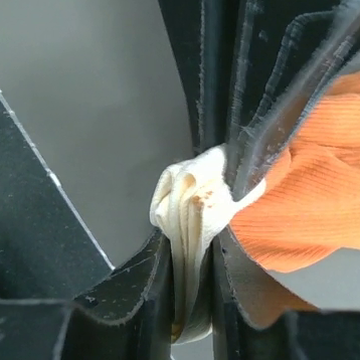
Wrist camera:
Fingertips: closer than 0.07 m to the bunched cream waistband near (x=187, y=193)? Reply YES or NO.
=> YES.
